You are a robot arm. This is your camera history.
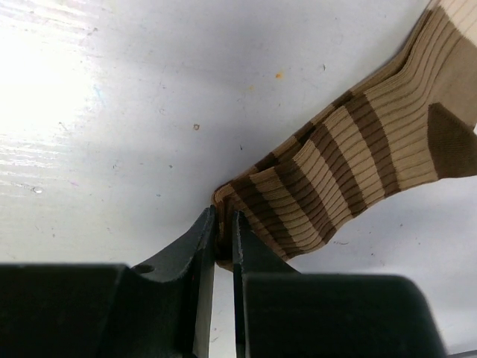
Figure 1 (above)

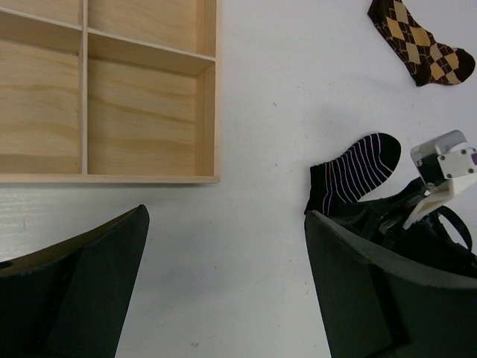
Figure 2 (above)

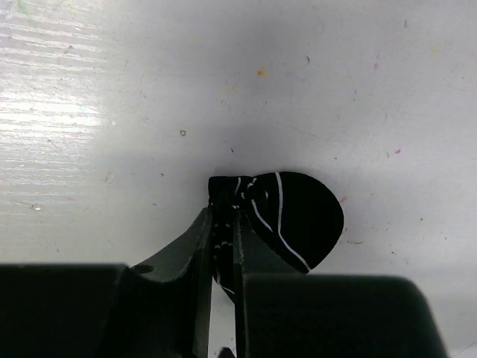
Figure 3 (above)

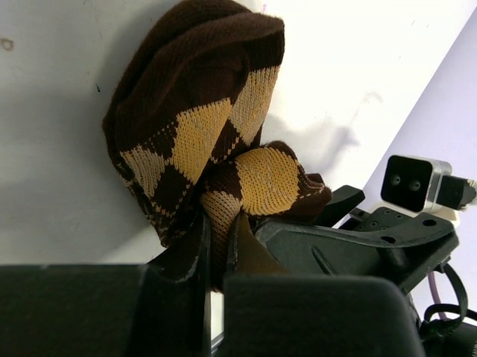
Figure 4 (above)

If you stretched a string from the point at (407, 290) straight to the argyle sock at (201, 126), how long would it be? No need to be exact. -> About 15 cm, straight-line.
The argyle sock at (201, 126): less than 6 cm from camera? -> No
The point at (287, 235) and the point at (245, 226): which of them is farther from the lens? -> The point at (287, 235) lies farther out.
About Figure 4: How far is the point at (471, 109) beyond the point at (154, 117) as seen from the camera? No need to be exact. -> Close to 42 cm.
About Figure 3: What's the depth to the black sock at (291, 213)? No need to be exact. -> 16 cm.
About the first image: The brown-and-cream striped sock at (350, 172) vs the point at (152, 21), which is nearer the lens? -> It looks like the point at (152, 21) is nearer.
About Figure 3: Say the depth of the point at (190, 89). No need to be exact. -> Around 12 cm.
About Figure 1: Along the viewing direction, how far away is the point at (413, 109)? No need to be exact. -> Its depth is about 15 cm.
